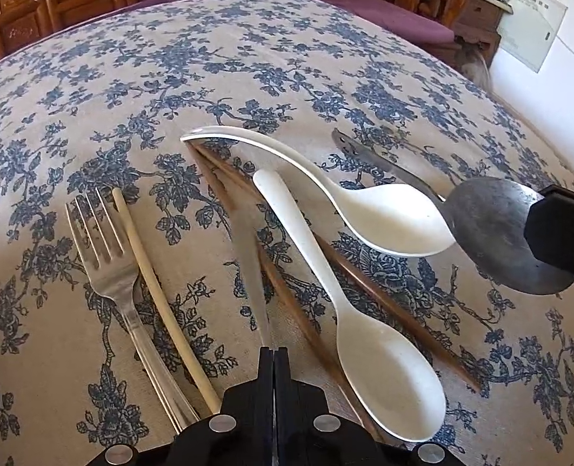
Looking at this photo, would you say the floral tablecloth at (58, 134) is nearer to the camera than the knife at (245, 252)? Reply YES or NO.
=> NO
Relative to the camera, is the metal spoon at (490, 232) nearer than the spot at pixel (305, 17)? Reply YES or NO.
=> YES
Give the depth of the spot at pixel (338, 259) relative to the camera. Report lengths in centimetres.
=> 16.1 cm
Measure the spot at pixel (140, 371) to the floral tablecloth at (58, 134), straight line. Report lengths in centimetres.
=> 20.7 cm
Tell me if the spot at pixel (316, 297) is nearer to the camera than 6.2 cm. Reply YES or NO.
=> NO
